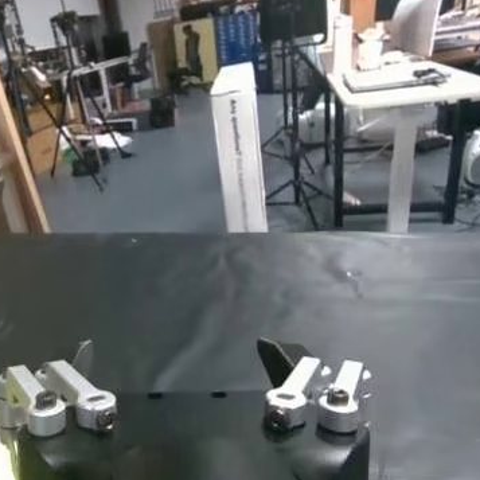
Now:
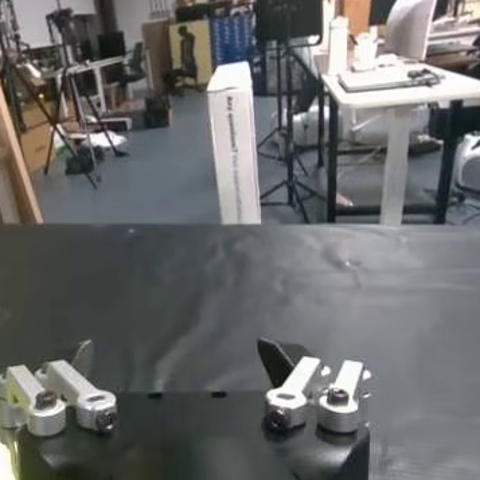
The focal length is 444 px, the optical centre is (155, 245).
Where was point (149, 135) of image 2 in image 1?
[155, 135]
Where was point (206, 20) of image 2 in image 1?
[210, 19]
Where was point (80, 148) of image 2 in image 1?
[85, 150]
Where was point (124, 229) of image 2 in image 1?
[127, 238]
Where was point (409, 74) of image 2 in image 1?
[414, 73]
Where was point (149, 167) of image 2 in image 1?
[155, 167]
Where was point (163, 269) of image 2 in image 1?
[164, 280]
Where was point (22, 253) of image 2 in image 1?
[25, 264]
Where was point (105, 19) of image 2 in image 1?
[110, 20]
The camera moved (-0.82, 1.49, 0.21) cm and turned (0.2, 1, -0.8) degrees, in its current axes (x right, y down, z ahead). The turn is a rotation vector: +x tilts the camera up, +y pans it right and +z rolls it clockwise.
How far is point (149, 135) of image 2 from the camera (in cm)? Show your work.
Match in image 1: (155, 135)
Lens distortion: small
Without the rotation = (155, 135) rotated by (-0.2, -1, 0.8) degrees = (149, 137)
Parallax in y = 137 - 135 = 2 px, too small to triangulate
Depth by eye ≈ 488.3 cm
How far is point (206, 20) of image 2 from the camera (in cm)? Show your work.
Match in image 1: (210, 19)
Lens distortion: small
Without the rotation = (210, 19) rotated by (-0.2, -1, 0.8) degrees = (205, 22)
Parallax in y = 22 - 20 = 2 px, too small to triangulate
Depth by eye ≈ 658.6 cm
